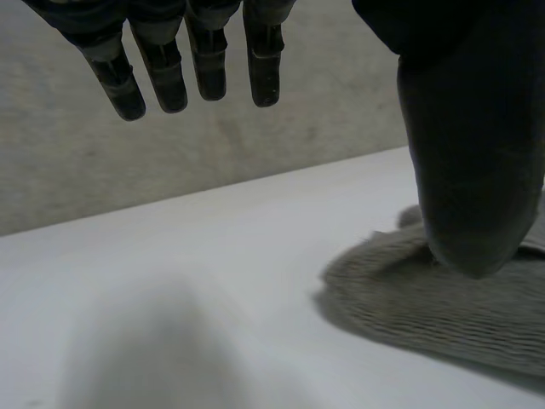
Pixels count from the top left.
Camera-to-spot at pixel (243, 217) range, in centimetres? approximately 46.6 cm
What depth does the camera see the spot at pixel (253, 202) at, in centimetres? approximately 52.7 cm
In terms of distance from the camera, does the spot at pixel (88, 153) exceed the spot at pixel (149, 248)? yes
